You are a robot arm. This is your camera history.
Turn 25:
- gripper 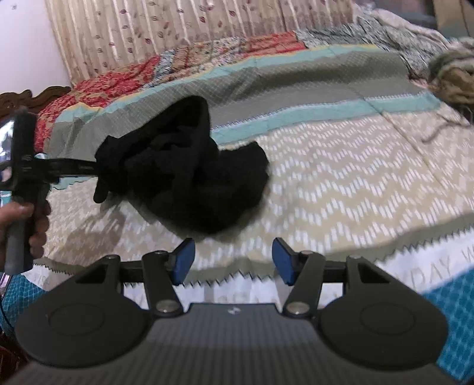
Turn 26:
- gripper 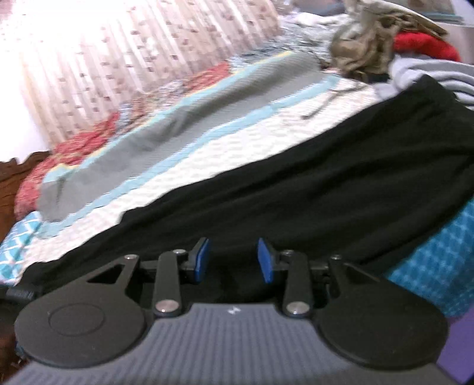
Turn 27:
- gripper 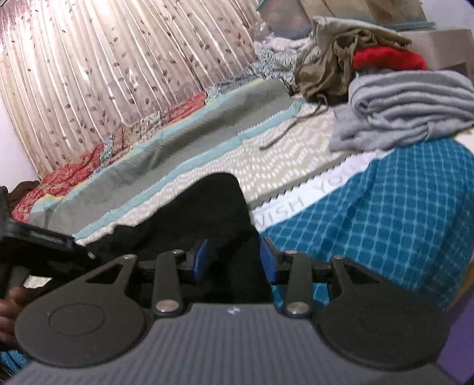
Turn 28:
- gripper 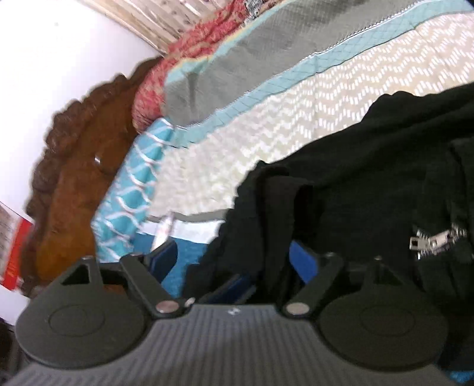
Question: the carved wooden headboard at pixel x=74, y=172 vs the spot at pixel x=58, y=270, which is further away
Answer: the carved wooden headboard at pixel x=74, y=172

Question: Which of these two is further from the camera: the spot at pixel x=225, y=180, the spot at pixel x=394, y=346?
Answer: the spot at pixel x=225, y=180

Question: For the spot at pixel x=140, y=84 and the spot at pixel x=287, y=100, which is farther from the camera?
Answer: the spot at pixel x=140, y=84

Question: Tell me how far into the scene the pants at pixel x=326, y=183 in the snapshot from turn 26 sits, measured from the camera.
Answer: around 18 centimetres

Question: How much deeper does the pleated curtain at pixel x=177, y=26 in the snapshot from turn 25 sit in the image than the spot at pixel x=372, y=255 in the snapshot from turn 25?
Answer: around 80 centimetres

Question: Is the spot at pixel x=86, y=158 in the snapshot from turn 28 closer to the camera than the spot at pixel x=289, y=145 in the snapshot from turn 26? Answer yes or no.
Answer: no

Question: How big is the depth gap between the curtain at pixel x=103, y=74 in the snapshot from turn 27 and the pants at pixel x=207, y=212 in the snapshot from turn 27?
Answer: around 89 centimetres

